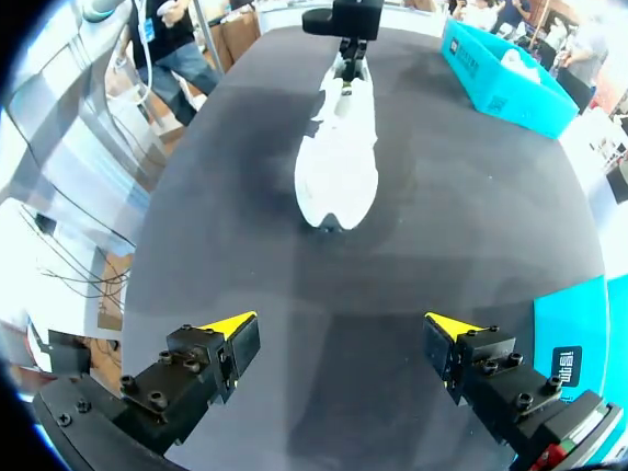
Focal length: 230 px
[request] Of the two, pixel column 403, row 416 and pixel column 282, row 85, which is closest to the camera?
[A] pixel column 403, row 416 [B] pixel column 282, row 85
[reply] A
[request] Tell me the distance from the camera to pixel column 328, row 393.
[A] 21.8 centimeters [B] 12.0 centimeters
[reply] A
[request] What's the z-distance of pixel column 446, row 301 from the camera?
[A] 24.0 centimeters [B] 11.4 centimeters [C] 5.4 centimeters
[reply] A
[request] Estimate the distance from the camera to pixel column 247, row 381.
[A] 13.6 centimeters [B] 8.0 centimeters [C] 23.0 centimeters [D] 39.0 centimeters
[reply] C
